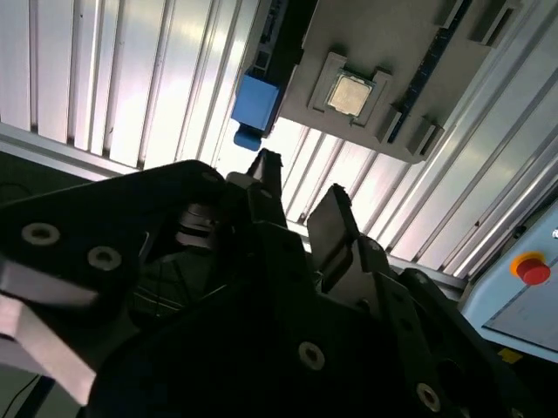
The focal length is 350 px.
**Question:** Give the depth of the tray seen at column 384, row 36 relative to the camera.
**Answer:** Around 12 in.

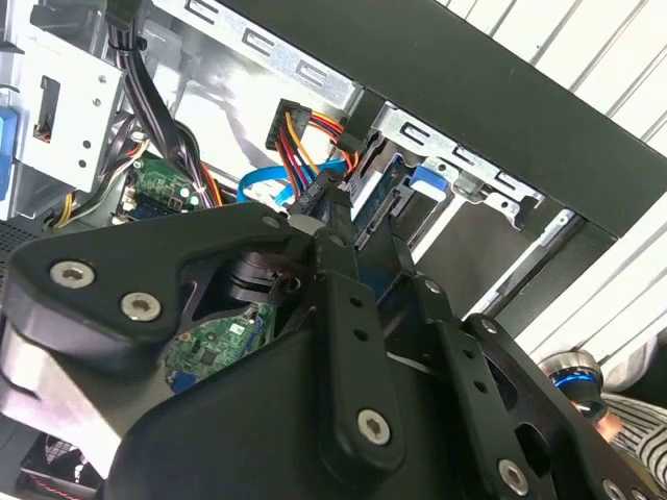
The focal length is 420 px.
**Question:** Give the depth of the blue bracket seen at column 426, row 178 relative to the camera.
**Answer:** Around 7 in.

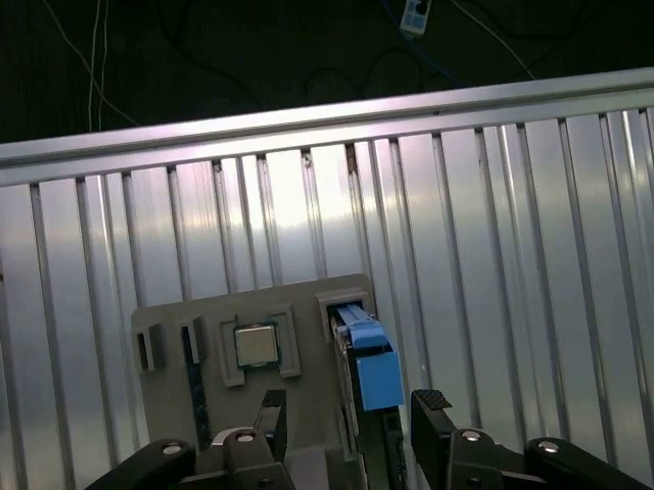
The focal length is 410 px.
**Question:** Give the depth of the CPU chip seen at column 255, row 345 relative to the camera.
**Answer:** Around 13 in.

